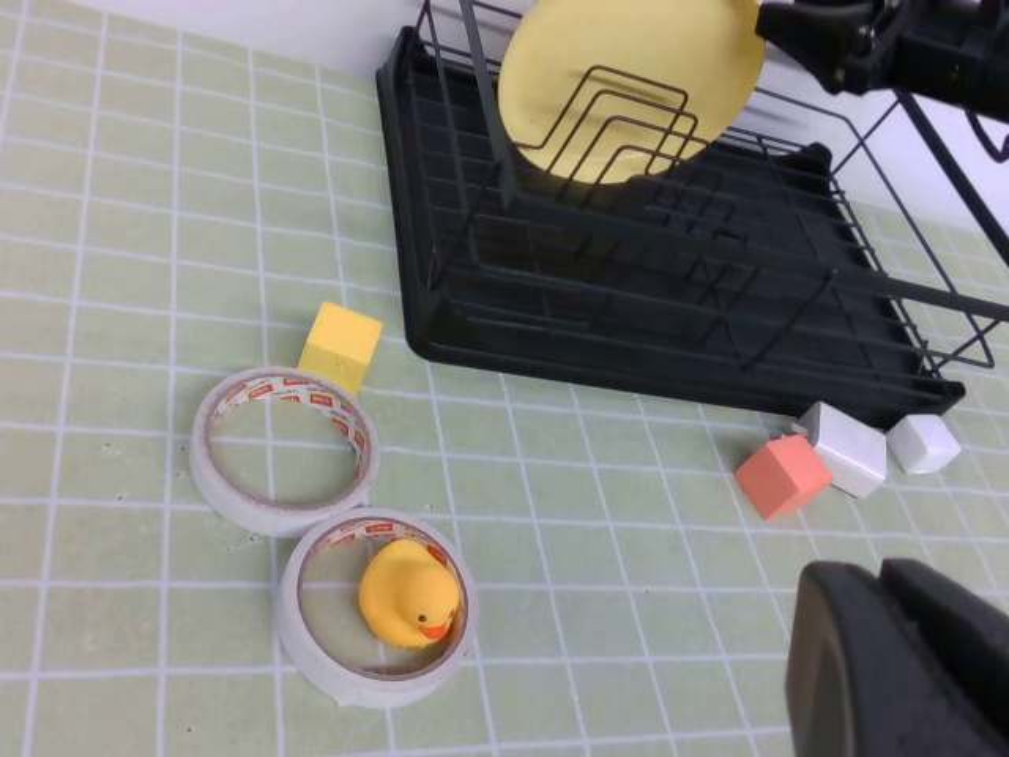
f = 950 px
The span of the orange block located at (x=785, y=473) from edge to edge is 5 centimetres.
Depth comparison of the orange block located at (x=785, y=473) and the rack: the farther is the rack.
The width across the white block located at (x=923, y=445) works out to 4 centimetres.
